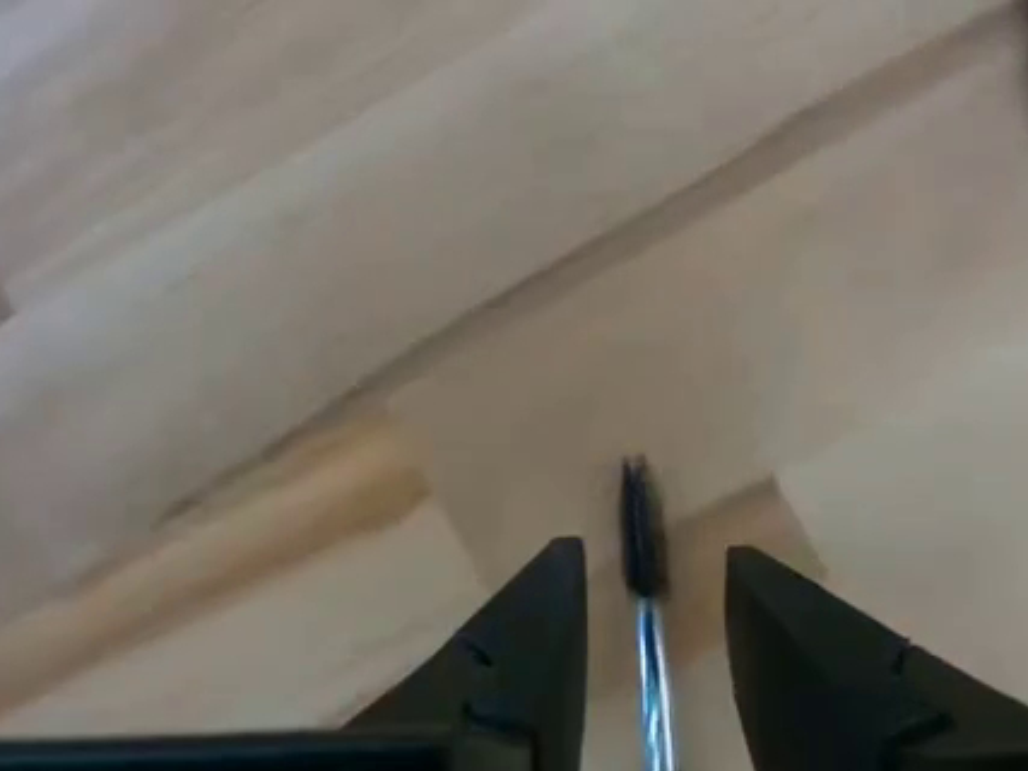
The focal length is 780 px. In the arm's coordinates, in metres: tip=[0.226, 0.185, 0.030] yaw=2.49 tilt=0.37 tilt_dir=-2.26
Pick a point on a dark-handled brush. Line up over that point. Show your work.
Dark-handled brush: at (644, 567)
Where the gripper would land: (653, 557)
Error right in the picture ≈ -0.002 m
Error up in the picture ≈ -0.001 m
Picture right, in the arm's axes = (cos(yaw), sin(yaw)) = (cos(2.49), sin(2.49)) = (-0.795, 0.606)
Picture up, in the arm's axes = (-sin(yaw), cos(yaw)) = (-0.606, -0.795)
Move = error right × picture right + error up × picture up = -0.002 × (-0.795, 0.606) + (-0.001) × (-0.606, -0.795) = (0.002, 0.000) m
Goal = tip + move = (0.226, 0.185) + (0.002, 0.000) = (0.228, 0.185) m
Distance to move = √(0.002² + 0.000²) = 0.002 m
Already lined up (within 0.02 m)? 0.002 < 0.02, so yes
